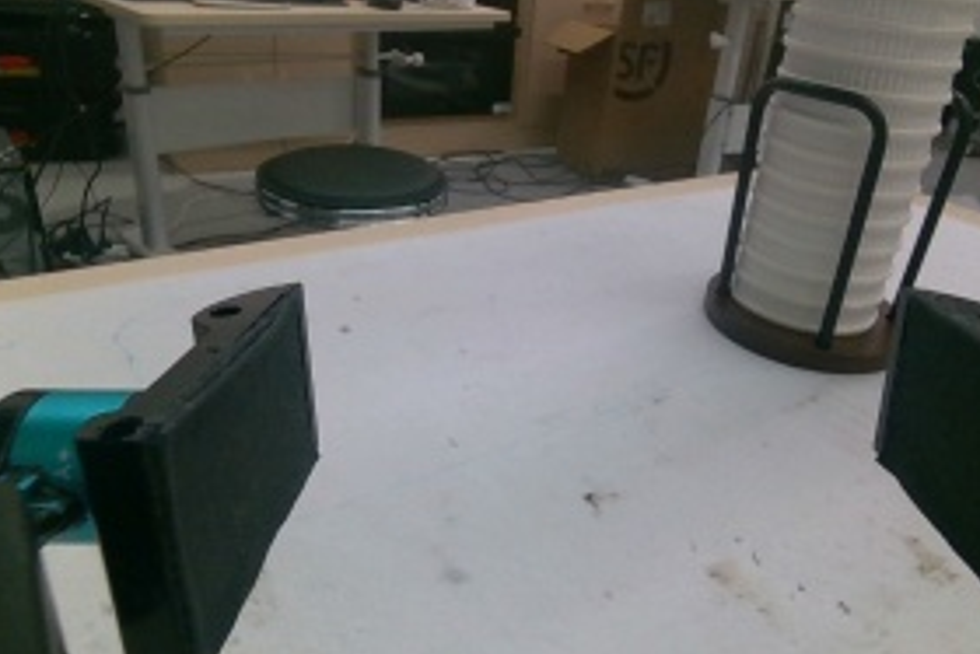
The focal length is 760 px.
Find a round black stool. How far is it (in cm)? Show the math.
Pixel: (334, 183)
Edges: (257, 185), (446, 185)
Size in the image = 446 - 257 = 189 px
Physical size: about 29.9 cm
Depth = focal length * physical size / size in the image = 760 * 29.9 / 189 = 120.2 cm
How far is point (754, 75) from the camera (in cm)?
231.0
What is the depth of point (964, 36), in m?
0.319
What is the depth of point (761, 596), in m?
0.237
